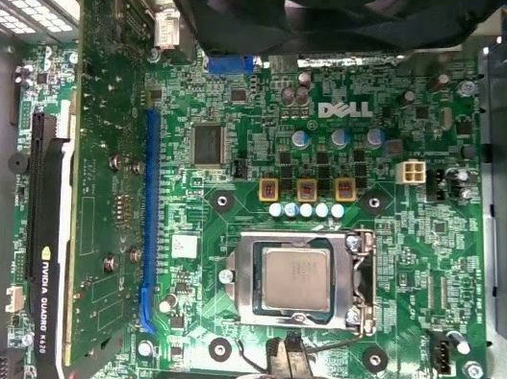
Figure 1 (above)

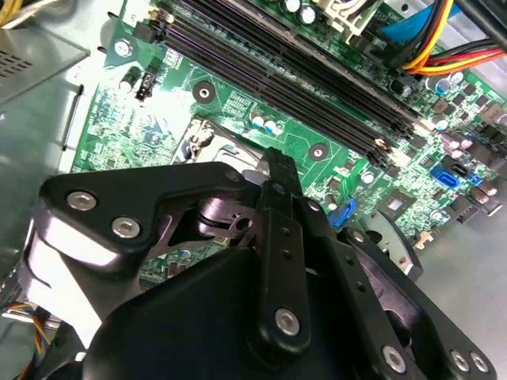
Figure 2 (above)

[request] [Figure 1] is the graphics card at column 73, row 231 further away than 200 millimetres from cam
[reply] no
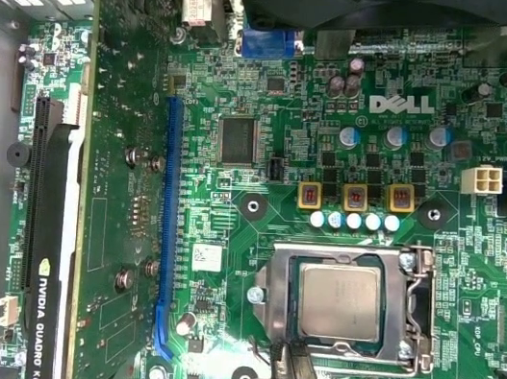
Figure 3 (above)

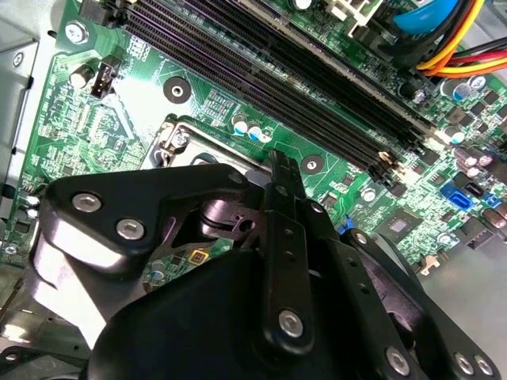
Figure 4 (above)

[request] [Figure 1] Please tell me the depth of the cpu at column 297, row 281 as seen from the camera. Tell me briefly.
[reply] Estimated at 188 millimetres.
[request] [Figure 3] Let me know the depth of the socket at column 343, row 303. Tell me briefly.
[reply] Close to 159 millimetres.
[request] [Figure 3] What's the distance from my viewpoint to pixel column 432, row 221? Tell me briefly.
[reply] Estimated at 162 millimetres.
